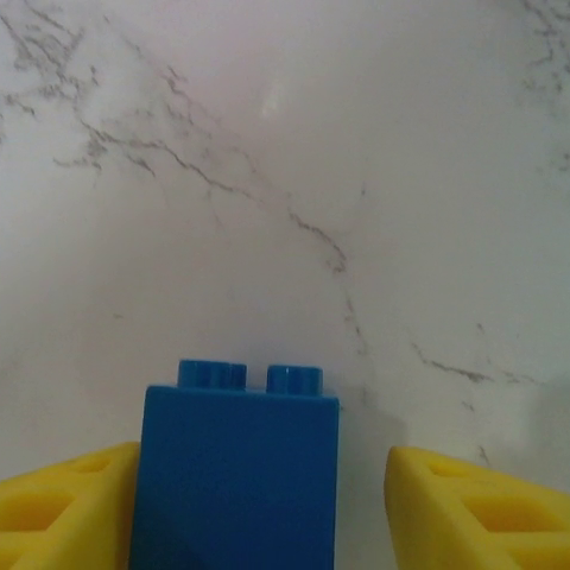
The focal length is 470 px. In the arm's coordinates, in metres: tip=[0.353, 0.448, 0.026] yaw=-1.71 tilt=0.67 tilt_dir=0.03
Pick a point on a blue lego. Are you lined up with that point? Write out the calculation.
Blue lego: at (234, 476)
Spot straight below the gripper: (270, 469)
Error right in the picture ≈ -0.002 m
Error up in the picture ≈ 0.002 m
Picture right, in the arm's axes = (cos(yaw), sin(yaw)) = (cos(-1.71), sin(-1.71)) = (-0.139, -0.990)
Picture up, in the arm's axes = (-sin(yaw), cos(yaw)) = (0.990, -0.139)
Move = error right × picture right + error up × picture up = -0.002 × (-0.139, -0.990) + 0.002 × (0.990, -0.139) = (0.002, 0.002) m
Target = tip + move = (0.353, 0.448) + (0.002, 0.002) = (0.355, 0.450) m
Length of the move = √(0.002² + 0.002²) = 0.003 m
Lined up (within 0.02 m)? 0.003 < 0.02, so yes
